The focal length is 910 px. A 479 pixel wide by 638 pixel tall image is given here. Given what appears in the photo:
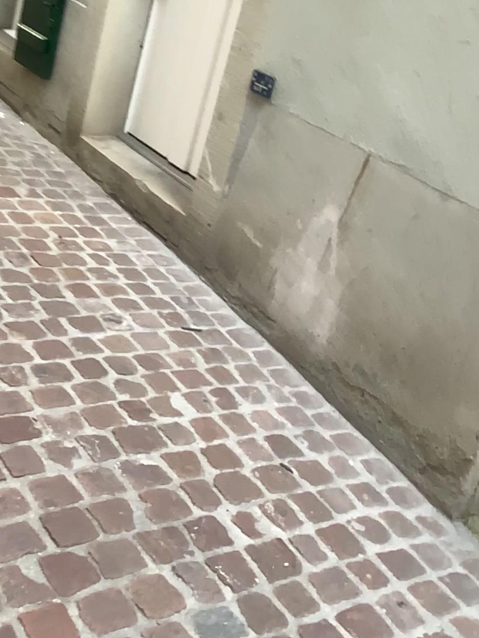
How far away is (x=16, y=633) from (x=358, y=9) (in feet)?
6.12

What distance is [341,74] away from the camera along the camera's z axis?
2640 mm

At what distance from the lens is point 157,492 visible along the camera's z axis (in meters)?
2.11

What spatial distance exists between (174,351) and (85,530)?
0.88 m

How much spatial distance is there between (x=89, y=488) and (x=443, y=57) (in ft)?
4.60

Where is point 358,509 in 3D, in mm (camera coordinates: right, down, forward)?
(293, 465, 2272)

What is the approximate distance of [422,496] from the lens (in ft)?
7.89

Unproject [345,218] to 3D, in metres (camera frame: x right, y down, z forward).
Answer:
(0.31, -0.29, 2.65)

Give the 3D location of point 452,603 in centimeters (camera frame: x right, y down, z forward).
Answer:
(47, 62, 205)

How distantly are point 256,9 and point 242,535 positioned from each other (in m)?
1.67

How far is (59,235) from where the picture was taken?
3.23 metres

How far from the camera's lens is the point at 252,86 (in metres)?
2.96

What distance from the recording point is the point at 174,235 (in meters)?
3.36

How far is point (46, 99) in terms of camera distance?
4171mm

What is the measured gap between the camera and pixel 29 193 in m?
3.50

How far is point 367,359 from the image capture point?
102 inches
